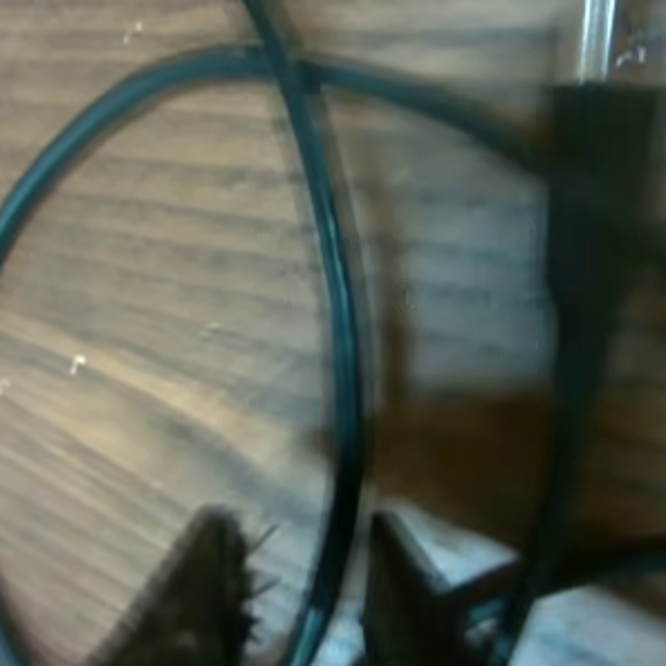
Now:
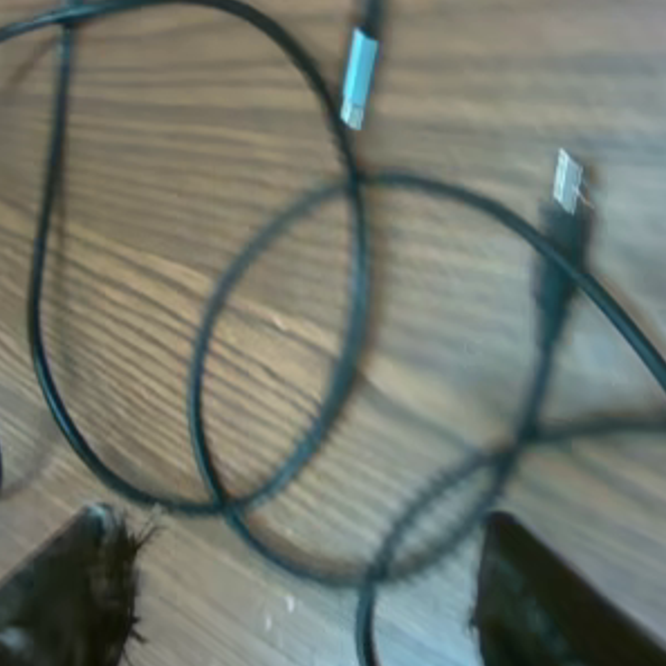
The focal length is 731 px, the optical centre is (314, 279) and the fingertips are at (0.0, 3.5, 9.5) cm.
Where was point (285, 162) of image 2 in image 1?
[54, 53]
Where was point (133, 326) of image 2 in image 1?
out of view
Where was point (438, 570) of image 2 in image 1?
out of view
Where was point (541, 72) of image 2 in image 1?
out of view
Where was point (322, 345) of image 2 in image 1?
[152, 391]
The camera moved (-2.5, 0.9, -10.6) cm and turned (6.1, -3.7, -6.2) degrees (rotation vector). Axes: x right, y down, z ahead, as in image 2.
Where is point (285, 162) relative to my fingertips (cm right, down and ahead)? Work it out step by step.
In image 1: (54, 53)
Lens distortion: small
With the camera's turn undone = (54, 53) rotated by (-6.1, 3.7, 6.2) degrees = (133, 116)
Shift in x = 133 - 285 = -152 px
Pixels from centre = 133 - 314 = -181 px
Depth = (focal length * move right - pixels from centre * move ahead) / shift = (731 * (-2.5) - (-181) * (-10.6)) / (-152) = (-1827.5 - 1918.6) / (-152) = -3746.1 / (-152) = 24.6 cm
Right of the camera = (x - centre x) * depth / focal length = (285 - 314) * 24.6 / 731 = -1.0 cm
Down from the camera = (y - centre y) * depth / focal length = (162 - 279) * 24.6 / 731 = -3.9 cm
From the fingertips = (right, down, depth) - fingertips = (-1.0, -3.9, 24.6) - (0.0, 3.5, 9.5) = (-1.0, -7.4, 15.1) cm
Between the fingers? no
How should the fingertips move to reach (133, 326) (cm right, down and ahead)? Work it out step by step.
In image 1: out of view, so can't triangulate
Depth: about 26.6 cm
Right of the camera = (x - centre x) * depth / focal length = (133 - 314) * 26.6 / 731 = -6.6 cm
Down from the camera = (y - centre y) * depth / focal length = (326 - 279) * 26.6 / 731 = 1.7 cm
From the fingertips = (right, down, depth) - fingertips = (-6.6, 1.7, 26.6) - (0.0, 3.5, 9.5) = (-6.6, -1.8, 17.1) cm
Between the fingers? no
